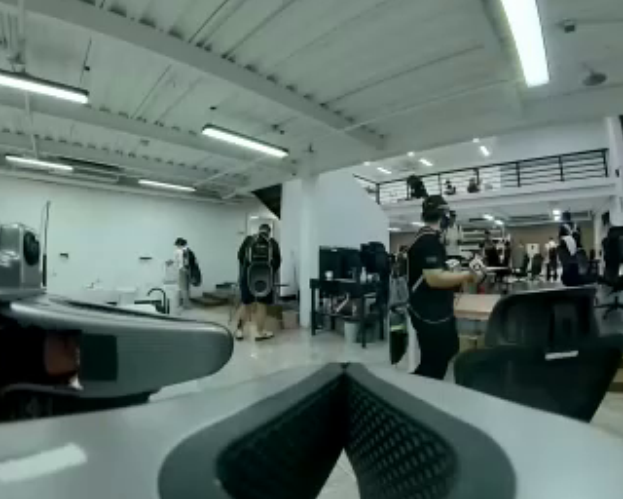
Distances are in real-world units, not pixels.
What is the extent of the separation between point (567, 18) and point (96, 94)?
445.8 centimetres

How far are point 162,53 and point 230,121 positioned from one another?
171.1cm

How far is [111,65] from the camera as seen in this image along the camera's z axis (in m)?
2.213

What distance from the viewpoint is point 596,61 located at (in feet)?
5.066

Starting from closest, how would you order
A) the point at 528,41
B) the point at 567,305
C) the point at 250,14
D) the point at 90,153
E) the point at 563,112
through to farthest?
the point at 567,305, the point at 528,41, the point at 250,14, the point at 563,112, the point at 90,153

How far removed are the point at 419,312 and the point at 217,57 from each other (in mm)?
2573

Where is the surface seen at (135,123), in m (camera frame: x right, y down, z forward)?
(-2.347, -1.577, 3.441)

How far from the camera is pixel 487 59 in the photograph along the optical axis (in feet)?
6.299

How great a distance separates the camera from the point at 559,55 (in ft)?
5.380

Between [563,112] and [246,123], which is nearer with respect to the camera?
[563,112]

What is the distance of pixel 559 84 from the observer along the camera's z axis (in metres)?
2.029

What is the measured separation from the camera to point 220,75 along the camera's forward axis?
7.311 feet

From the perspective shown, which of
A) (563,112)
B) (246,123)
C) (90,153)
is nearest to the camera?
(563,112)

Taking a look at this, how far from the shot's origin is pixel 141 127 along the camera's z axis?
3.512 metres

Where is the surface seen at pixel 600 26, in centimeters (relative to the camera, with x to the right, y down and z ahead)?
(208.9, -163.1, 118.0)

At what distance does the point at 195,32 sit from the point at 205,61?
0.263 m

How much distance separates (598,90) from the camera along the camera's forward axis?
6.254ft

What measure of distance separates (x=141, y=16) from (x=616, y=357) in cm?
309.4

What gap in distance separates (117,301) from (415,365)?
5721 mm

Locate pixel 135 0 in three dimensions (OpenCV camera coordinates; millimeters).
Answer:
(-1266, -1625, 1485)

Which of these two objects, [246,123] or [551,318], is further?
[246,123]

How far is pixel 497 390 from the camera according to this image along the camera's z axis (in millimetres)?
677
